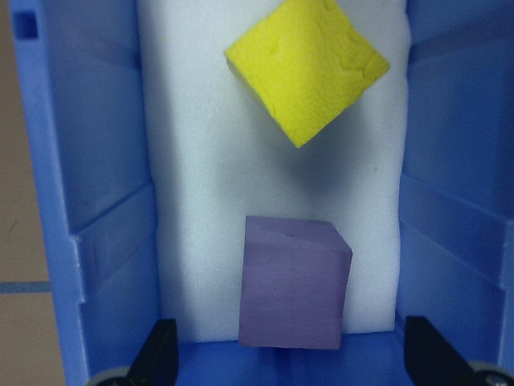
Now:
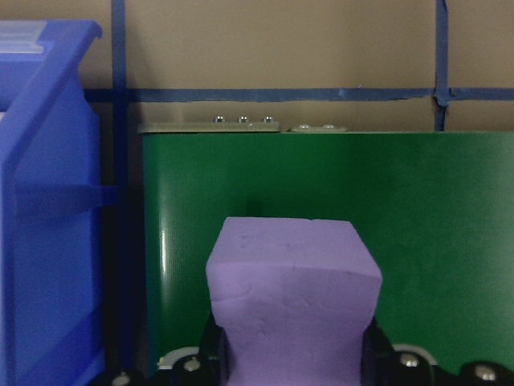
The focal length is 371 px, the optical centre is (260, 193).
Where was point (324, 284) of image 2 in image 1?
moved
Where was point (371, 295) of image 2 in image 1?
moved
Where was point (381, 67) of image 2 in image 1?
out of view
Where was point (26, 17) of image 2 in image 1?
out of view
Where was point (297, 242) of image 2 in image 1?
moved
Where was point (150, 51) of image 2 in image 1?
out of view
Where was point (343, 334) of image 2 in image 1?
moved
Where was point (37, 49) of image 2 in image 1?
out of view
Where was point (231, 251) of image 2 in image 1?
moved
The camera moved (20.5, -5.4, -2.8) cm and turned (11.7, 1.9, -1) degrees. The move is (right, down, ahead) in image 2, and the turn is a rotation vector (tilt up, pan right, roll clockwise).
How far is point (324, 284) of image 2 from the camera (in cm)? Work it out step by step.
In image 1: it moved, so can't triangulate
Depth ≈ 12.8 cm
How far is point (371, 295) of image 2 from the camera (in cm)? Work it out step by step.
In image 1: it moved, so can't triangulate
Depth ≈ 12.7 cm
